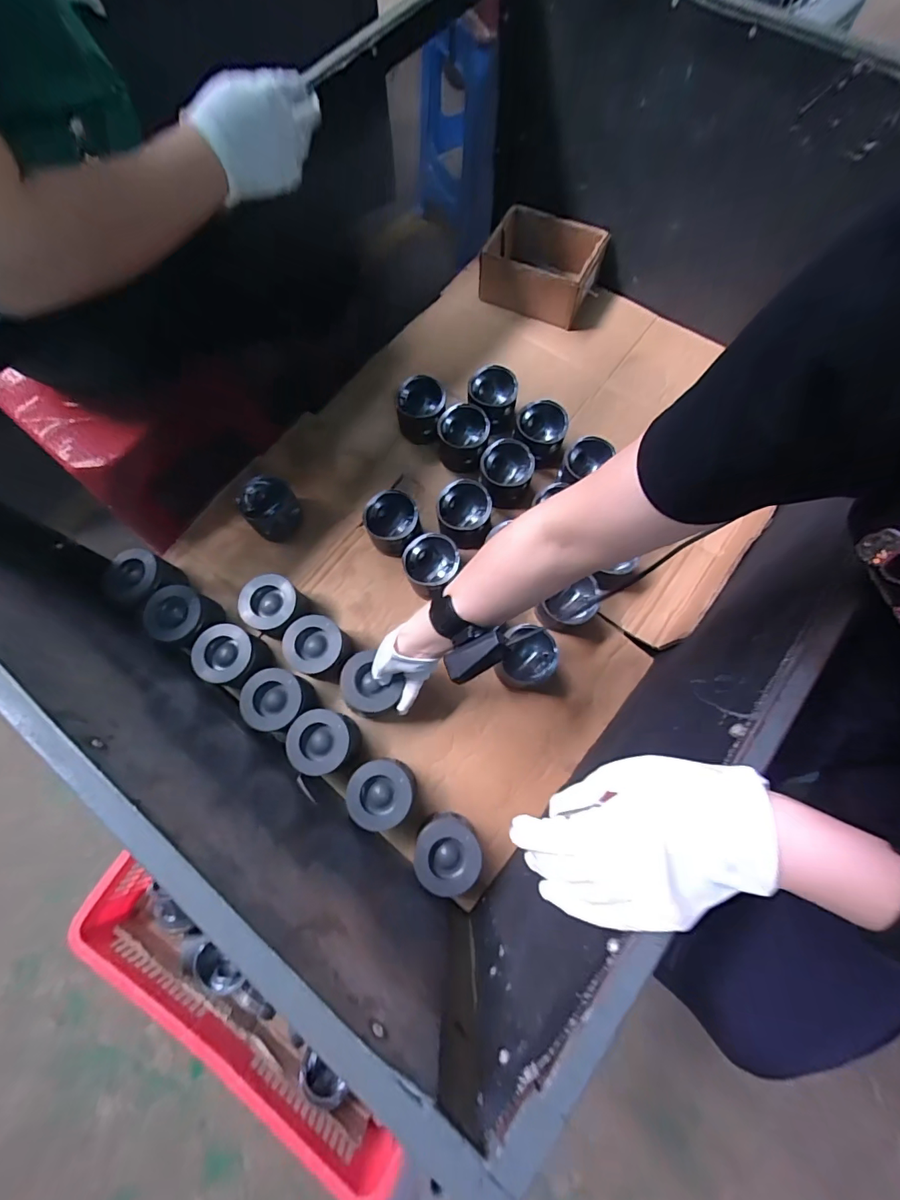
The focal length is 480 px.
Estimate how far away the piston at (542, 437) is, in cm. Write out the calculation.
Endpoints: (542, 400), (542, 467)
Real size ≈ 11.5 cm
Size in the image = 467 - 400 = 67 px
Depth = focal length × real size / size in the image = 480 × 11.5 / 67 = 82.4 cm
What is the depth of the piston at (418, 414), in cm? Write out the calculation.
Endpoints: (420, 374), (420, 445)
Real size ≈ 12.5 cm
Size in the image = 445 - 374 = 71 px
Depth = focal length × real size / size in the image = 480 × 12.5 / 71 = 84.5 cm
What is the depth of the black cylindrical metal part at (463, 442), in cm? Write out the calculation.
Endpoints: (465, 402), (465, 473)
Real size ≈ 12.1 cm
Size in the image = 473 - 402 = 71 px
Depth = focal length × real size / size in the image = 480 × 12.1 / 71 = 81.8 cm
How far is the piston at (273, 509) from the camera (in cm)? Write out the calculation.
Endpoints: (270, 476), (270, 542)
Real size ≈ 11.0 cm
Size in the image = 542 - 476 = 66 px
Depth = focal length × real size / size in the image = 480 × 11.0 / 66 = 80.0 cm
